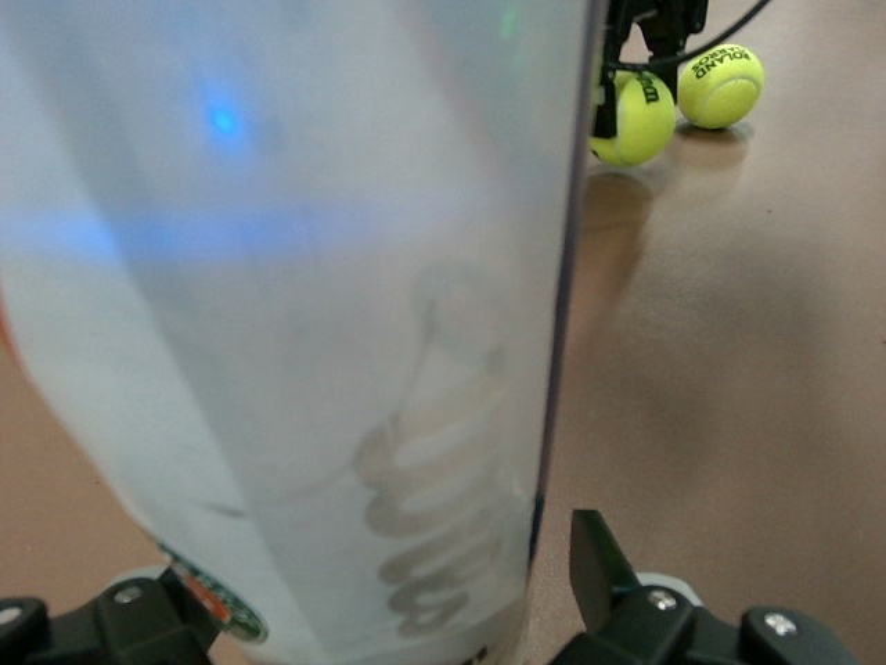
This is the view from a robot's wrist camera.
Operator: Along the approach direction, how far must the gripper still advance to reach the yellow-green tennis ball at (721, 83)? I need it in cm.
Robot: Approx. 29.2 centimetres.
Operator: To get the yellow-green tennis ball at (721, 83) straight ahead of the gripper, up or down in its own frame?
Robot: Up.
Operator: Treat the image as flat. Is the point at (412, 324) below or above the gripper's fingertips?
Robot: Above.
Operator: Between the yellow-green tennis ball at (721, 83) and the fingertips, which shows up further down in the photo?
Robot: The fingertips.
